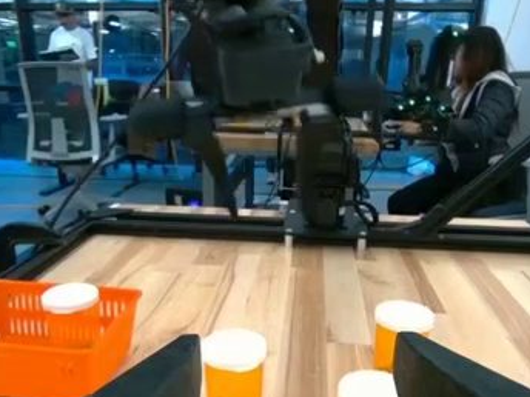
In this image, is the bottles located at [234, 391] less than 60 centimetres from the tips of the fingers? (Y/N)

Y

